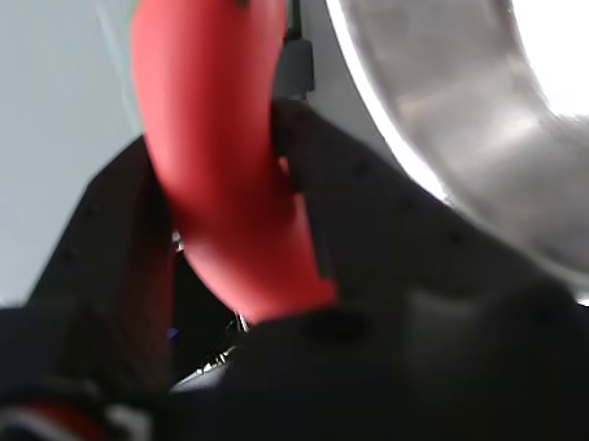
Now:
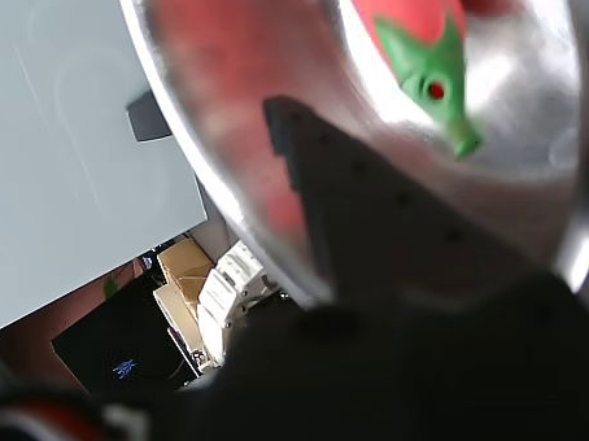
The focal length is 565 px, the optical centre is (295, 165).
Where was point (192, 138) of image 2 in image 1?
[382, 105]
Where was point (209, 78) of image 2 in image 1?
[398, 49]
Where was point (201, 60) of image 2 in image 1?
[392, 32]
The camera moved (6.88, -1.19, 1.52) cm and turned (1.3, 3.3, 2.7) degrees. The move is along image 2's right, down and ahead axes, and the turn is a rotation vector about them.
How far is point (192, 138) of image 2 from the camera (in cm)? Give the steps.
Same point in image 1: (382, 105)
Lens distortion: small
Corrected for the turn = (382, 105) rotated by (-1.3, -3.3, -2.7) degrees = (346, 115)
Shift in x = 346 − 192 = 154 px
Pixels from centre = 346 − 295 = 51 px
Depth = (focal length × move right − pixels from centre × move ahead) / shift = (565 × 6.88 − 51 × 1.52) / 154 = (3887.2 − 77.52) / 154 = 3809.68 / 154 = 24.7 cm
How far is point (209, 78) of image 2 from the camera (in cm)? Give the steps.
Same point in image 1: (398, 49)
Lens distortion: small
Corrected for the turn = (398, 49) rotated by (-1.3, -3.3, -2.7) degrees = (359, 59)
Shift in x = 359 − 209 = 150 px
Pixels from centre = 359 − 295 = 64 px
Depth = (focal length × move right − pixels from centre × move ahead) / shift = (565 × 6.88 − 64 × 1.52) / 150 = (3887.2 − 97.28) / 150 = 3789.92 / 150 = 25.3 cm
